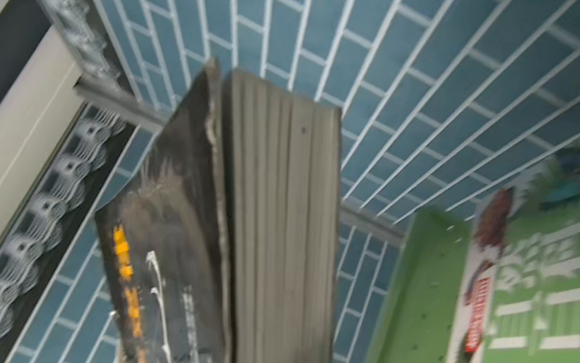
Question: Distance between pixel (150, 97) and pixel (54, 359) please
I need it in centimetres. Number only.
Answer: 47.4

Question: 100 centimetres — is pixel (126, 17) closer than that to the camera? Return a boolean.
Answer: true

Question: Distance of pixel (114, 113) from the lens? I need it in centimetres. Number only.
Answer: 87.1

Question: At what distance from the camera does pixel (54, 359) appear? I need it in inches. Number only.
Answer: 28.5

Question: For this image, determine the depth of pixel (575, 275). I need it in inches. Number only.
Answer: 7.0

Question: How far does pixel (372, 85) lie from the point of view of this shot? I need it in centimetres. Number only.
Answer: 51.3

